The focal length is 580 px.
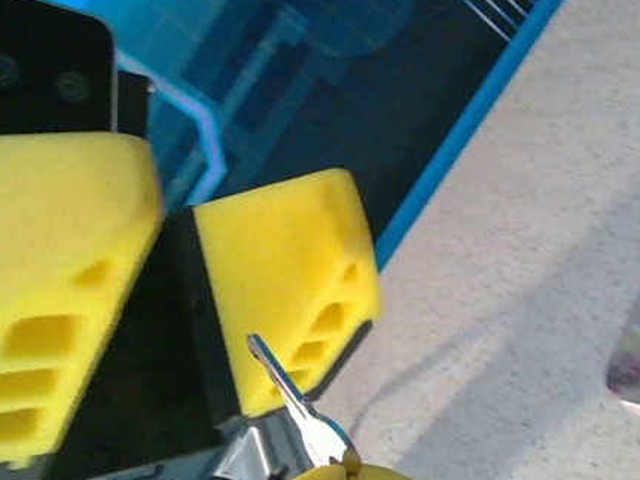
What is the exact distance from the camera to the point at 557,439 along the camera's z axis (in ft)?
1.142

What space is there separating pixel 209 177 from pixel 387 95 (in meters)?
0.237

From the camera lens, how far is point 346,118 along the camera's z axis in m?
0.713

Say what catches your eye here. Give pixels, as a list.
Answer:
- key (298,403)

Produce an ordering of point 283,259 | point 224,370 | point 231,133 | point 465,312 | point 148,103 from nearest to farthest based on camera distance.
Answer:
point 283,259 → point 224,370 → point 148,103 → point 465,312 → point 231,133

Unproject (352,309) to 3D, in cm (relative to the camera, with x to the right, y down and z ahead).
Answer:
(0.7, 1.6, 12.9)

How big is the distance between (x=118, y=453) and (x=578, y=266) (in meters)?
0.366

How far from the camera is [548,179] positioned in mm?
504

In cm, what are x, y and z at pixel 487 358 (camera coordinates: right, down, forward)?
(13.0, 9.3, 44.3)

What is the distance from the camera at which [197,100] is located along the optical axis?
2.192ft

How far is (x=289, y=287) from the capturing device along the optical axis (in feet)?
0.422

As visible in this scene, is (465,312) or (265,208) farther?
(465,312)

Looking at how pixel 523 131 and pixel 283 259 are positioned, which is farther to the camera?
pixel 523 131

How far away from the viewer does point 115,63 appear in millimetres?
177

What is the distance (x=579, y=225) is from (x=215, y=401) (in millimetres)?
367

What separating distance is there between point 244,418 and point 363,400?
0.426 metres

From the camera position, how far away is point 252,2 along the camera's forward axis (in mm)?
661

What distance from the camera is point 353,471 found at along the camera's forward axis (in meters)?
0.086
